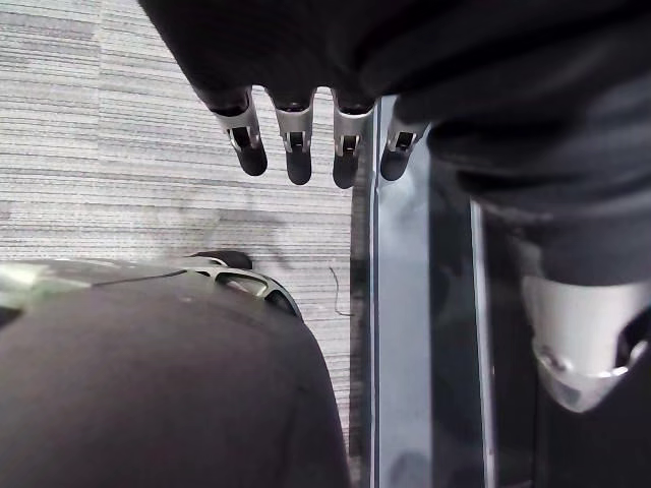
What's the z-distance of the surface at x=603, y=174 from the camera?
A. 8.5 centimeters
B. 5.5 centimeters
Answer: B
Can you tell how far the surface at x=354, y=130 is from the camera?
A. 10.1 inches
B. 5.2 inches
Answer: B
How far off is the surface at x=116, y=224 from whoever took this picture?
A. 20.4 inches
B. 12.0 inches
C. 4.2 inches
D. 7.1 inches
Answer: A
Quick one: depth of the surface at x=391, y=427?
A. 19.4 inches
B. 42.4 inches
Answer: A
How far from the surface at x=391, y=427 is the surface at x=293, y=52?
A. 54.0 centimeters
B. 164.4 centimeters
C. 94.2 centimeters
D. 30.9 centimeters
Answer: A
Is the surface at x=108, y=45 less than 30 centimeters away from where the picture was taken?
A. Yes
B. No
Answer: B
